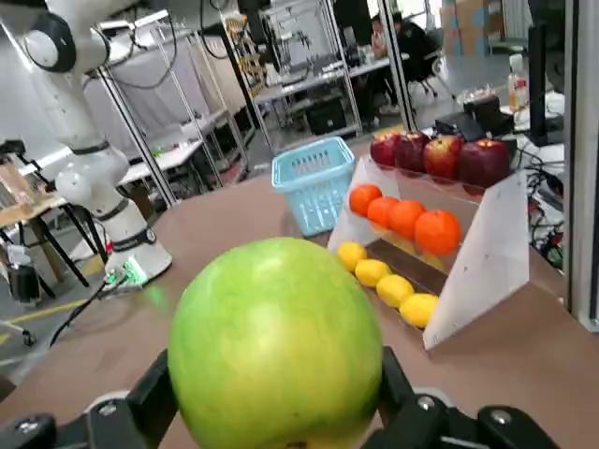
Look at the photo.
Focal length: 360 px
Question: To place the fruit located at 275,345 at the apple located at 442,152, would a person move it down or up in the picture? Format: JSON
Answer: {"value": "up"}

Question: Moving the fruit located at 275,345 toward the light blue basket located at 313,181: up or down, as seen in the picture? Format: JSON
Answer: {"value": "up"}

Question: depth check: moving the fruit located at 275,345 to the apple, does it go closer to the camera or farther from it? Format: JSON
Answer: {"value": "farther"}

Question: For a robot that picked up the light blue basket located at 313,181, which way would it carry it to reach the apple, left or right in the frame? Format: JSON
Answer: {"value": "right"}

Question: In the frame, is the apple to the right or to the left of the fruit located at 275,345? Format: JSON
Answer: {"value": "right"}

Question: Given a 4 centimeters finger opening, is the apple narrow enough? Format: JSON
Answer: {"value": false}

Question: For the light blue basket located at 313,181 to reach the apple, which depth direction relative to the camera is needed: farther or closer? Format: JSON
Answer: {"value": "closer"}

